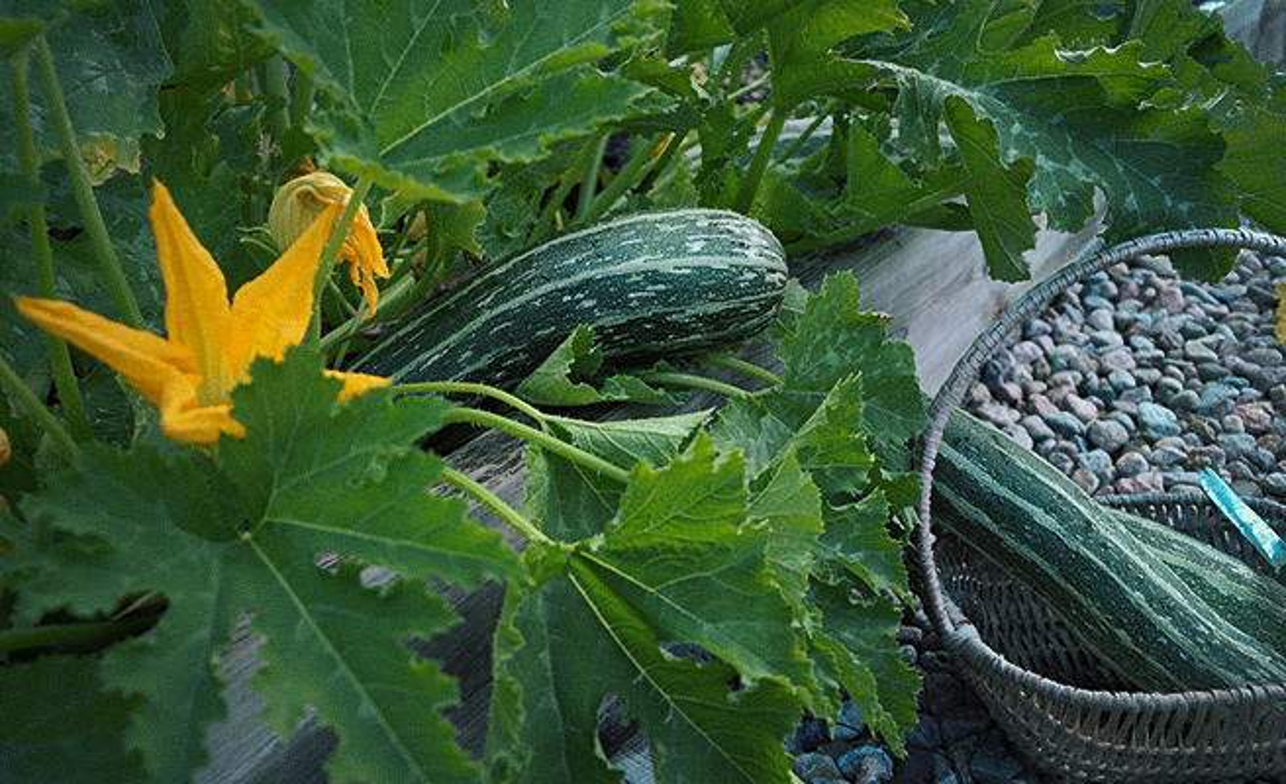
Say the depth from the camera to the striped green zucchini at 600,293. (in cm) 95.5
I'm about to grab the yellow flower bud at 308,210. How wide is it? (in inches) 1.9
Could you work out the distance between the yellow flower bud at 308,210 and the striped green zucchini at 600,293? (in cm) 21.5
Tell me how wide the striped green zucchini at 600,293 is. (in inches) 3.4
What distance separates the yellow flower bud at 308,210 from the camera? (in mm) 809
